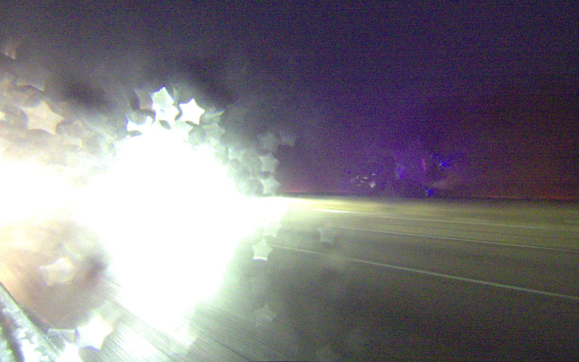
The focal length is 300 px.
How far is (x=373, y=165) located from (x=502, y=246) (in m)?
46.6

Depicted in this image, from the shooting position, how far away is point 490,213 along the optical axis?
11.6 metres

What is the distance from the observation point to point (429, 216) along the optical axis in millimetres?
12916

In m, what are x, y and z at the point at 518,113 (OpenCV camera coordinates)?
(29.14, -8.02, 37.55)

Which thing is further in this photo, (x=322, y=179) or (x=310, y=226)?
(x=322, y=179)

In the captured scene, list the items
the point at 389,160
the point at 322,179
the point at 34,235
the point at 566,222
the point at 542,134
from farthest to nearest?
1. the point at 322,179
2. the point at 389,160
3. the point at 542,134
4. the point at 566,222
5. the point at 34,235

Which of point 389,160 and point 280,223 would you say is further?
point 389,160

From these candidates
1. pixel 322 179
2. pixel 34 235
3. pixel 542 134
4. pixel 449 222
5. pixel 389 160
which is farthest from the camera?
pixel 322 179

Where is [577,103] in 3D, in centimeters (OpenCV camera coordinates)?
(3364, -849, 3457)

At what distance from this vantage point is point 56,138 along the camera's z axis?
2524 inches

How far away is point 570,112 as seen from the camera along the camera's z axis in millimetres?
34022

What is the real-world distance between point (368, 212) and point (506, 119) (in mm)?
34669

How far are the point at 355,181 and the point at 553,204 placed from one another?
48302 millimetres

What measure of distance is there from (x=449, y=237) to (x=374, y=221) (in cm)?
373

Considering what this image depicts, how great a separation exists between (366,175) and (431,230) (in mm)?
48123

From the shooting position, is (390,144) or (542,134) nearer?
(542,134)

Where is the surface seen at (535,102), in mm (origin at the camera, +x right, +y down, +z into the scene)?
(33045, -9950, 39649)

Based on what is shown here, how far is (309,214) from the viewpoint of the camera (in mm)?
15148

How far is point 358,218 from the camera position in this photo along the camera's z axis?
12.7 meters

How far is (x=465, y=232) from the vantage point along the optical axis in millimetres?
9097

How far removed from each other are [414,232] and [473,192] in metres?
7.45

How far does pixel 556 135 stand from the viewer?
3441 cm

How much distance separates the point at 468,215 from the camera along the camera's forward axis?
12048 mm
